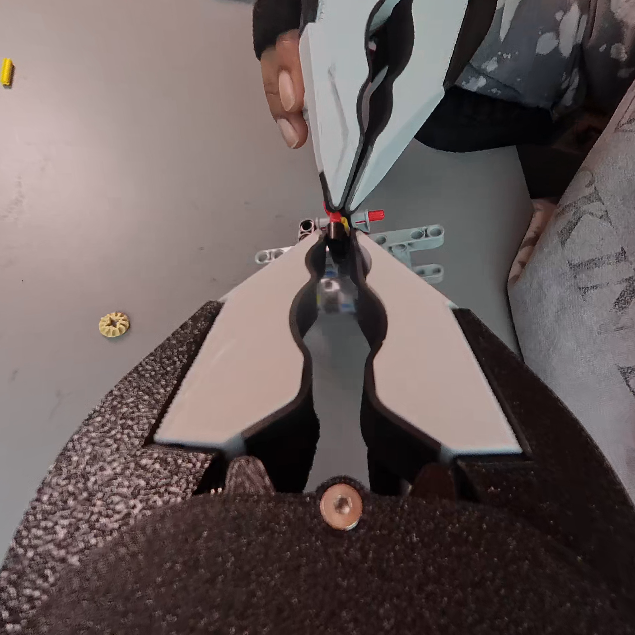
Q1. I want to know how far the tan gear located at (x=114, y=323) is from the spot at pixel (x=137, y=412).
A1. about 131 mm

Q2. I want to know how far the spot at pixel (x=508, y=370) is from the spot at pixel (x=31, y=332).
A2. about 200 mm

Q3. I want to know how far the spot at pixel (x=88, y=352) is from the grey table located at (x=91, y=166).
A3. about 118 mm

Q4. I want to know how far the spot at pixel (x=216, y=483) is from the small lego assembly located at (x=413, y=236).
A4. about 129 mm

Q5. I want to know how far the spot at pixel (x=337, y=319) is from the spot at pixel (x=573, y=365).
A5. about 130 mm

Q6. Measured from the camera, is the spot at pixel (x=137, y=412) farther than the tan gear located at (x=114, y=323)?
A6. no

